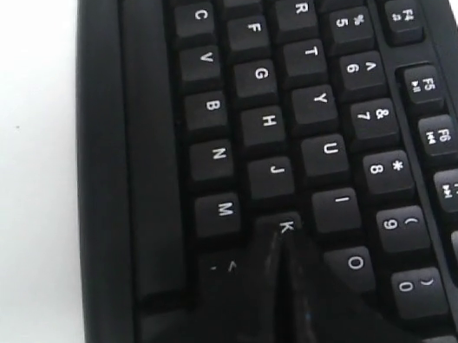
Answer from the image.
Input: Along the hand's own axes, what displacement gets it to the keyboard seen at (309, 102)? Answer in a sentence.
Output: The hand-frame displacement from the fingertips to the keyboard seen at (309, 102) is 1.0 cm right, 4.2 cm up and 4.6 cm forward.
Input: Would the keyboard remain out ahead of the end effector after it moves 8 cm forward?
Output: no
